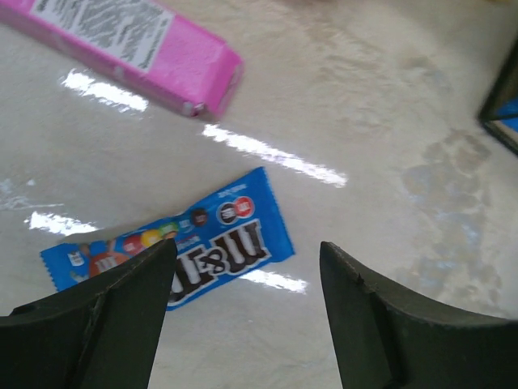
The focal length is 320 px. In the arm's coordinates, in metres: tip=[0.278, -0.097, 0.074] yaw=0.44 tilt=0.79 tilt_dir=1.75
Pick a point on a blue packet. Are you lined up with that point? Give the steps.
Blue packet: at (232, 232)
Spot straight below the gripper: (229, 230)
Error right in the picture ≈ 0.002 m
Error up in the picture ≈ -0.002 m
Picture right, in the arm's axes = (cos(yaw), sin(yaw)) = (cos(0.44), sin(0.44)) = (0.905, 0.426)
Picture up, in the arm's axes = (-sin(yaw), cos(yaw)) = (-0.426, 0.905)
Move = error right × picture right + error up × picture up = 0.002 × (0.905, 0.426) + (-0.002) × (-0.426, 0.905) = (0.003, -0.001) m
New position = tip + move = (0.278, -0.097) + (0.003, -0.001) = (0.281, -0.098) m
Length of the move = √(0.003² + (-0.001)²) = 0.003 m
Lined up (within 0.02 m)? 0.003 < 0.02, so yes
